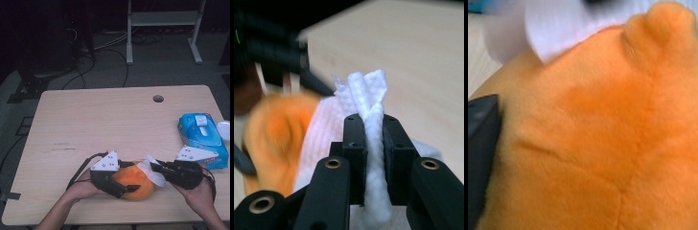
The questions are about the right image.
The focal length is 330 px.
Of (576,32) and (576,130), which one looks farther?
(576,32)

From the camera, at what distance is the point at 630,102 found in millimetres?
85

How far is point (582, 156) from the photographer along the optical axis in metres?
0.08

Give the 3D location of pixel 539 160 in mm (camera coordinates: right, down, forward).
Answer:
(-11, 11, 83)

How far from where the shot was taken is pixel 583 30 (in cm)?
11.4

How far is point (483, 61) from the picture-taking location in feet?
0.88

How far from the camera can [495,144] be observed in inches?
3.54

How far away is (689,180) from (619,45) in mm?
41

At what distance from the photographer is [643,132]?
0.08 meters

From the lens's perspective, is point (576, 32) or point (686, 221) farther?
point (576, 32)

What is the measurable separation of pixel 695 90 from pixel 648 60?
0.01 m

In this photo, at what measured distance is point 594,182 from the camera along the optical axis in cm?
7.9

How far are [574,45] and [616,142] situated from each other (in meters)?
0.04

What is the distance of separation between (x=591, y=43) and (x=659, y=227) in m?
0.05

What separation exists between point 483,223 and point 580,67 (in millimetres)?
48

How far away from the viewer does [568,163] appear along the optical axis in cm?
8.1

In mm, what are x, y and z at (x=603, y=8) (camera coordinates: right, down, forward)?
(7, -39, 116)

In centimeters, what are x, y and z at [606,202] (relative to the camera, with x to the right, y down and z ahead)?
(0.5, 2.0, 7.7)

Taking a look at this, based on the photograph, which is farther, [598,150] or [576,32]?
[576,32]

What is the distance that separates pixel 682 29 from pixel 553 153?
0.158ft

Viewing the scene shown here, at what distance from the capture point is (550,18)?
0.364 feet
